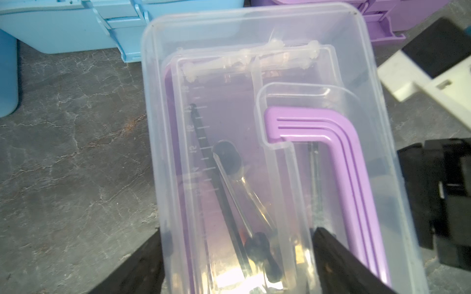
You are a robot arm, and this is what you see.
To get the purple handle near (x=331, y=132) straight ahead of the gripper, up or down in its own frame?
Up
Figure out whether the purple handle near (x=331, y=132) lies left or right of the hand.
Right
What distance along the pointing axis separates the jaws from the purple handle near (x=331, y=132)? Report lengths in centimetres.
2.8cm
